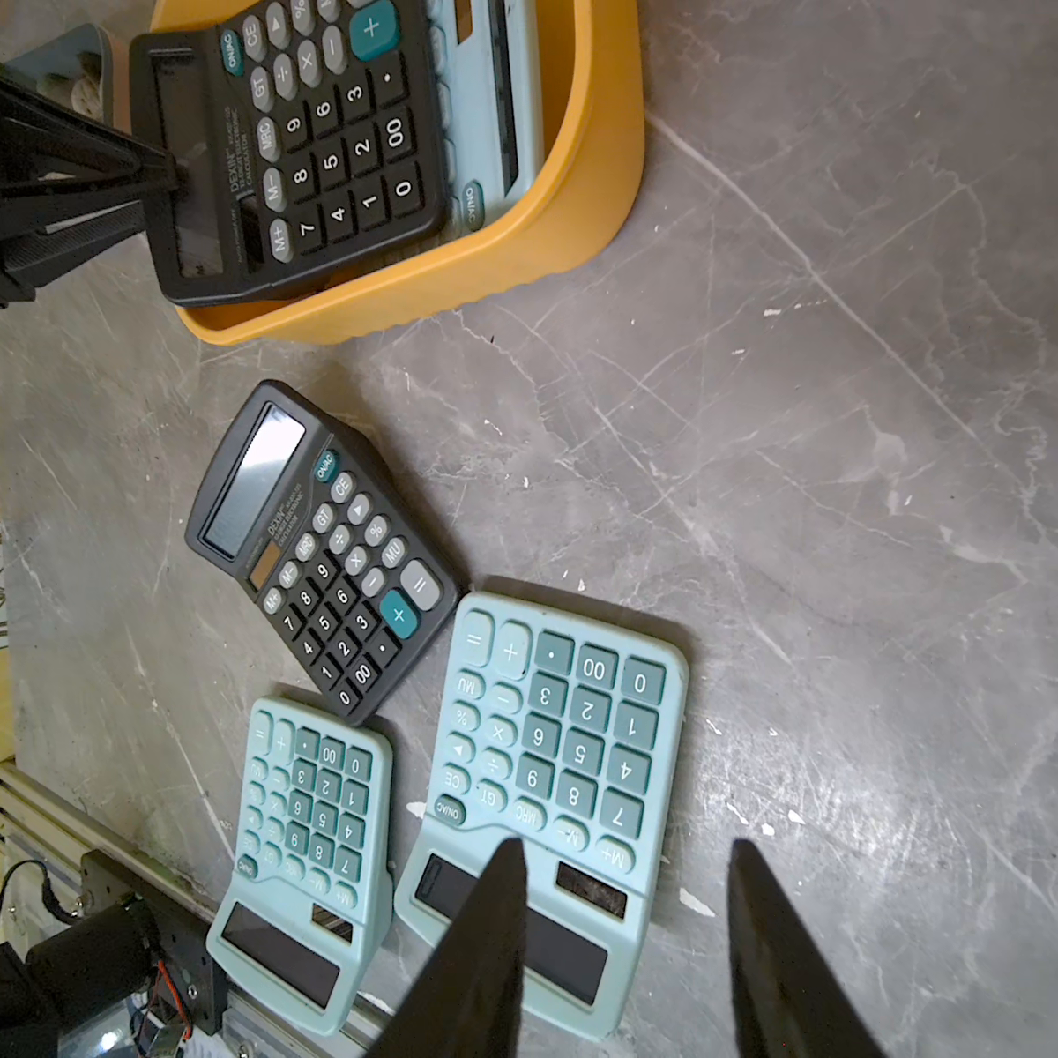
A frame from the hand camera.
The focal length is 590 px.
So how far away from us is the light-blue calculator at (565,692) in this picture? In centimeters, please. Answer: I'd say 26.0 centimetres.
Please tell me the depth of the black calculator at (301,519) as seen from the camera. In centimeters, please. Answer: Depth: 32.4 centimetres.
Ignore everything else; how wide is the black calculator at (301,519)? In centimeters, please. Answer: Something like 15.3 centimetres.
